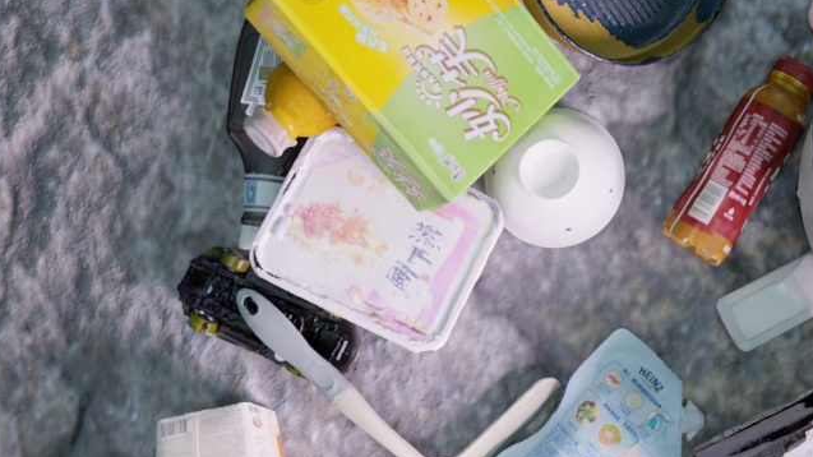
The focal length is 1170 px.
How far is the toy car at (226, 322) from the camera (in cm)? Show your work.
Edge pixels: (181, 277), (356, 354)
Real size ≈ 15.6 cm
Size in the image = √((356 - 181)² + (354 - 277)²) = 191 px
Depth = focal length × real size / size in the image = 1170 × 15.6 / 191 = 95.6 cm
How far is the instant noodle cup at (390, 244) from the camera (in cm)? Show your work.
Edge pixels: (280, 190), (473, 286)
Real size ≈ 17.5 cm
Size in the image = √((473 - 280)² + (286 - 190)²) = 216 px
Depth = focal length × real size / size in the image = 1170 × 17.5 / 216 = 94.8 cm
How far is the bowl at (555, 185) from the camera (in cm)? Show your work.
Edge pixels: (608, 131), (509, 232)
Real size ≈ 11.5 cm
Size in the image = √((608 - 509)² + (232 - 131)²) = 141 px
Depth = focal length × real size / size in the image = 1170 × 11.5 / 141 = 95.4 cm
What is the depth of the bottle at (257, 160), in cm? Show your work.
Edge pixels: (243, 23), (265, 216)
Real size ≈ 16.2 cm
Size in the image = √((265 - 243)² + (216 - 23)²) = 194 px
Depth = focal length × real size / size in the image = 1170 × 16.2 / 194 = 97.7 cm
